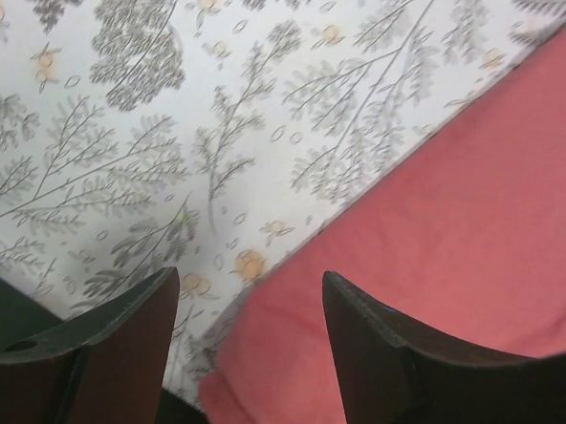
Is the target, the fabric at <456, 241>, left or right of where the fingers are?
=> right
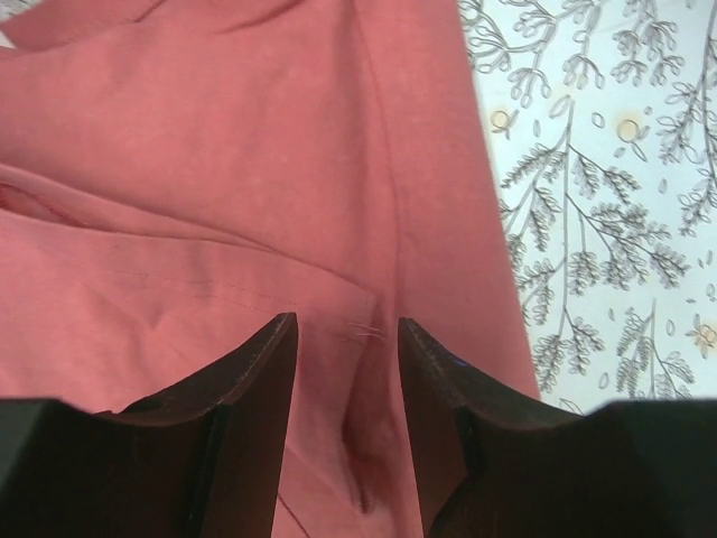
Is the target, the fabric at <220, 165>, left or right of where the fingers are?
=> left
